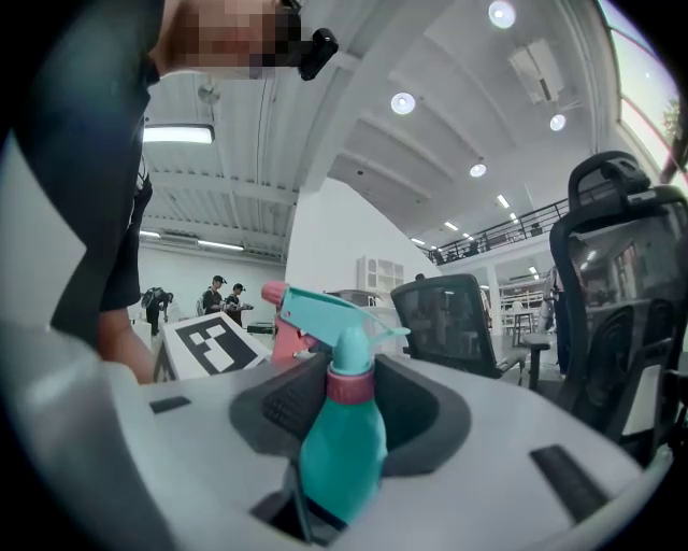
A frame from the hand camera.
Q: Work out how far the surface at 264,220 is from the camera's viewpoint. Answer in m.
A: 3.071
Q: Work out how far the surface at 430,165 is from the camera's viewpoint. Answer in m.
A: 4.099
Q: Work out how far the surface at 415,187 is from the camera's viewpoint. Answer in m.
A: 5.002
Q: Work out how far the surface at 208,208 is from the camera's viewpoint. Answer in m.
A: 2.466
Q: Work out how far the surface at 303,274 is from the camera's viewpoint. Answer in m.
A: 1.714
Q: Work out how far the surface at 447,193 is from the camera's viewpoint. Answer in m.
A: 4.982
